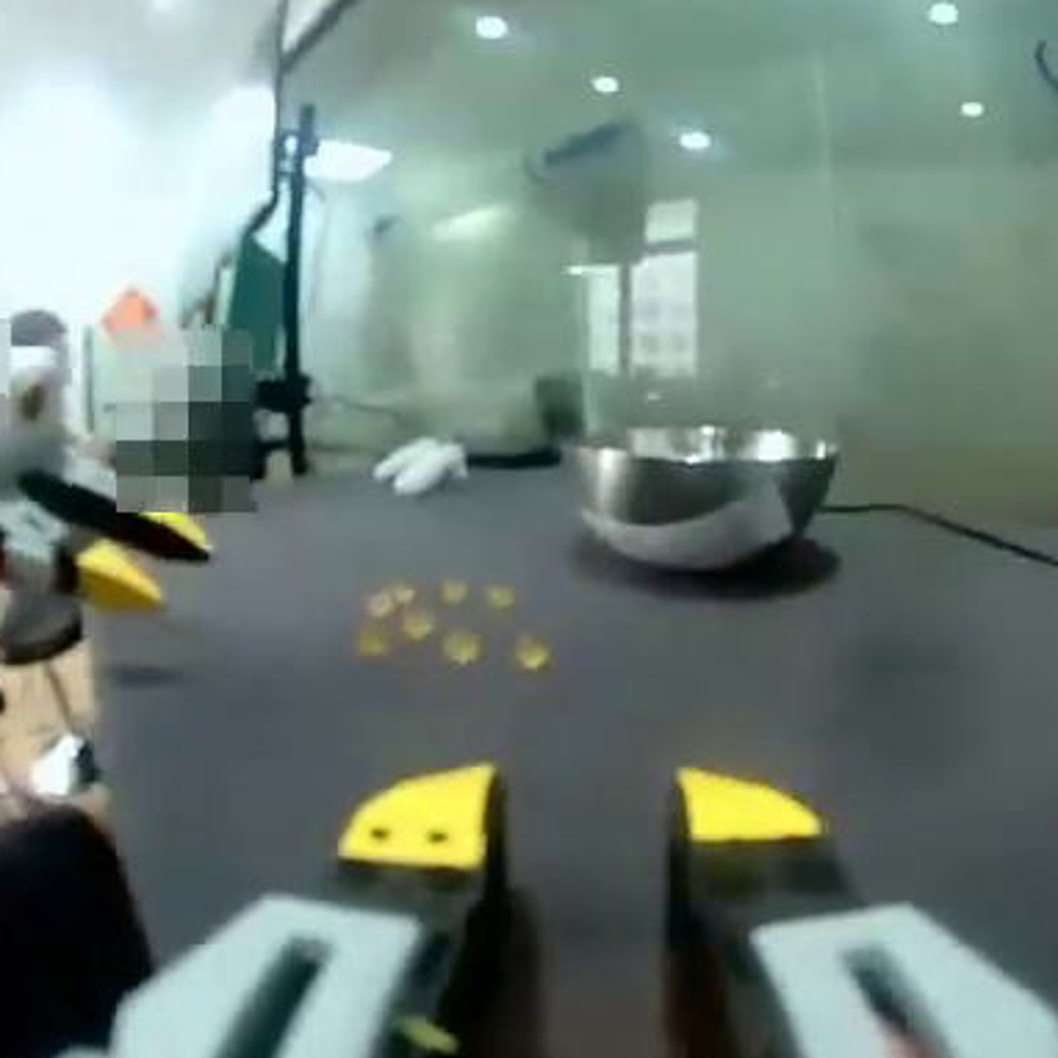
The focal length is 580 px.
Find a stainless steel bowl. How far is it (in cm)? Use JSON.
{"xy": [685, 499], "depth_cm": 33.6}
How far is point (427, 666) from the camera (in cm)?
27.5
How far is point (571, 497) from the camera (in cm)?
68.5
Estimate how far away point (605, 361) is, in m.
0.884
